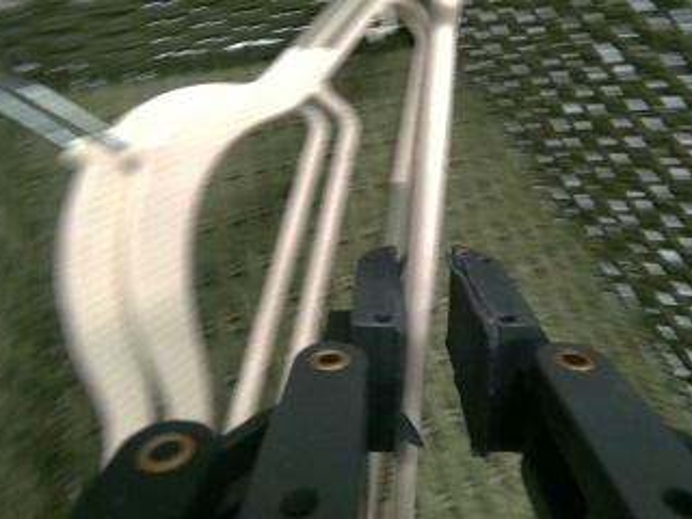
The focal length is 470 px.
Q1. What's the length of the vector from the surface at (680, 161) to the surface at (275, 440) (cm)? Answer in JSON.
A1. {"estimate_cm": 20.0}

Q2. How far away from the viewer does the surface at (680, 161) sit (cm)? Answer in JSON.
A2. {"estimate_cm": 18.1}

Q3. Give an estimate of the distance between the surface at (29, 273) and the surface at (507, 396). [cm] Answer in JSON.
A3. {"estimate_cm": 19.6}

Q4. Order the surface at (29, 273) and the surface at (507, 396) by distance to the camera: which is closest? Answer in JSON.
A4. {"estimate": "surface at (507, 396)"}

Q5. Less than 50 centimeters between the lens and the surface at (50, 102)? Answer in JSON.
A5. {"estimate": true}

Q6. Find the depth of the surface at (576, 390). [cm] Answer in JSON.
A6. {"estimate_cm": 6.2}

